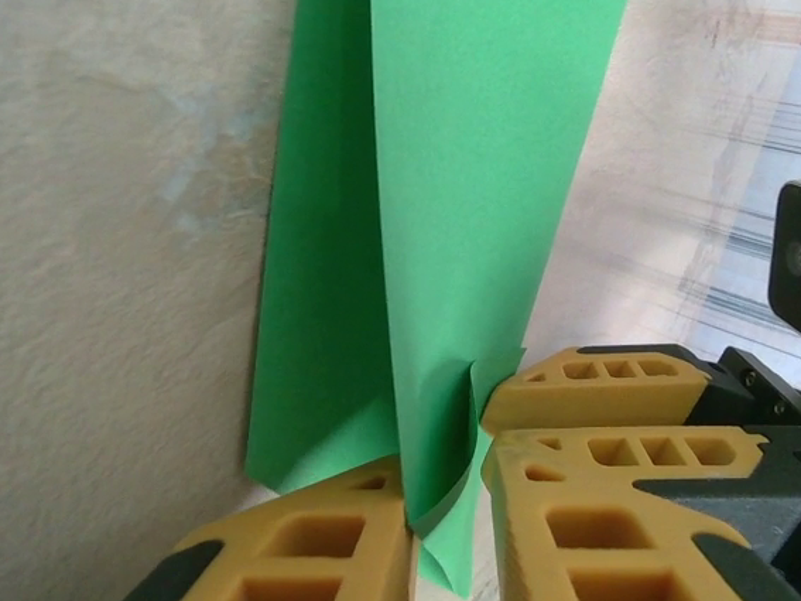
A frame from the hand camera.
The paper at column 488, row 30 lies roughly 77 millimeters from the fingertips.
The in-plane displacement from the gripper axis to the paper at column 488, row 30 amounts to 6 millimeters to the right and 67 millimeters up.
